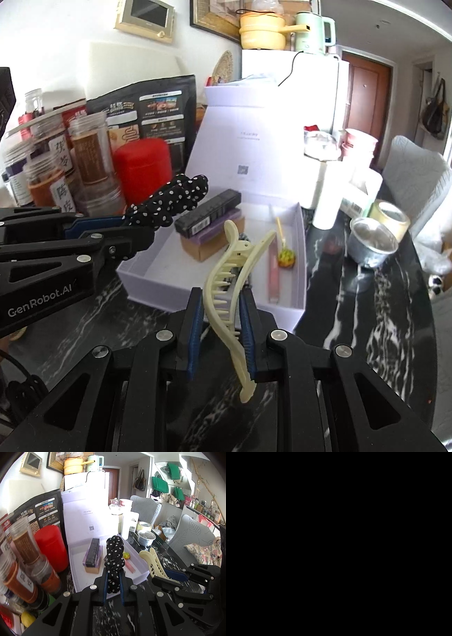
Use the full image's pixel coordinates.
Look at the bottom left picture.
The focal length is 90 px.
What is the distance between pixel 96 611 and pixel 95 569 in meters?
0.128

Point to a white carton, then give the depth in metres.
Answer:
(129, 525), 0.412 metres

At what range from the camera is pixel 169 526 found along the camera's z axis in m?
1.636

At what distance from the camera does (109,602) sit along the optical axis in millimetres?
210

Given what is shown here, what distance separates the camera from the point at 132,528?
50.8cm

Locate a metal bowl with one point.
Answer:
(146, 538)

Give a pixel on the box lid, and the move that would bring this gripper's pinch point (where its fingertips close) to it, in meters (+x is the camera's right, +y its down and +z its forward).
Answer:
(90, 517), offset (-0.098, -0.171, 0.227)

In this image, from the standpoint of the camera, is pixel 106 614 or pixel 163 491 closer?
pixel 106 614

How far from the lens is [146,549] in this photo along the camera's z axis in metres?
0.397

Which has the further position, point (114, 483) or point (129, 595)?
point (114, 483)

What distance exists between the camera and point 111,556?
12.2 cm

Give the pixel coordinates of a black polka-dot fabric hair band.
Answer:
(115,556)

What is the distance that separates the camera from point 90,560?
0.229m

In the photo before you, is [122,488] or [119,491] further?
[119,491]

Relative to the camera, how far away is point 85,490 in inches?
13.07

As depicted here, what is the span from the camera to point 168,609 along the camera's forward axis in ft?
0.157

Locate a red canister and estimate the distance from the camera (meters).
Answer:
[52,546], 0.204 meters

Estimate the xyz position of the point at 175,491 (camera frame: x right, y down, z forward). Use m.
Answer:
(1.630, -1.478, 1.447)

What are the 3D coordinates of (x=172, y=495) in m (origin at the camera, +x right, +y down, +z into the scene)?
(1.601, -1.406, 1.594)

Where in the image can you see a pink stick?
[131, 566]

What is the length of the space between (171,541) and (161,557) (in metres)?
0.313

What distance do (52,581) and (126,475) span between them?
3509 mm

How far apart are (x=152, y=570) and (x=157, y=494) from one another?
6.741 ft
